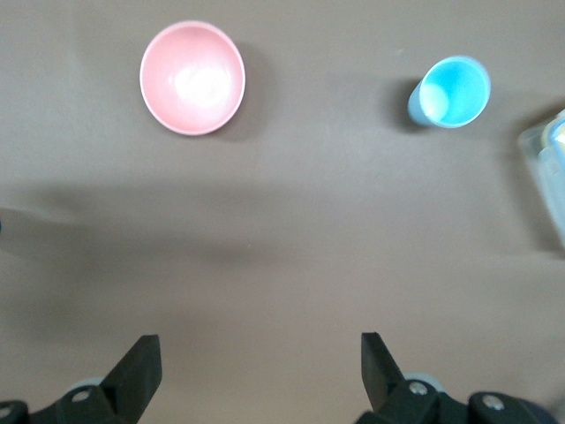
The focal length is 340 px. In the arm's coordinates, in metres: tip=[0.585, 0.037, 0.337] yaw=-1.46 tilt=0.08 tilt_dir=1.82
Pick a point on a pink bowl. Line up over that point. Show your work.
Pink bowl: at (192, 79)
Where the gripper would land: (293, 224)
Gap right in the picture ≈ -0.134 m
Gap up in the picture ≈ 0.205 m
Picture right, in the arm's axes = (cos(yaw), sin(yaw)) = (cos(-1.46), sin(-1.46)) = (0.111, -0.994)
Picture up, in the arm's axes = (-sin(yaw), cos(yaw)) = (0.994, 0.111)
Move = gap right · picture right + gap up · picture up = -0.134 · (0.111, -0.994) + 0.205 · (0.994, 0.111) = (0.189, 0.156) m
Target = tip + move = (0.585, 0.037) + (0.189, 0.156) = (0.774, 0.193) m
Distance to move = √(0.189² + 0.156²) = 0.245 m
Lined up before the move (within 0.02 m)? 0.245 ≥ 0.02, so no
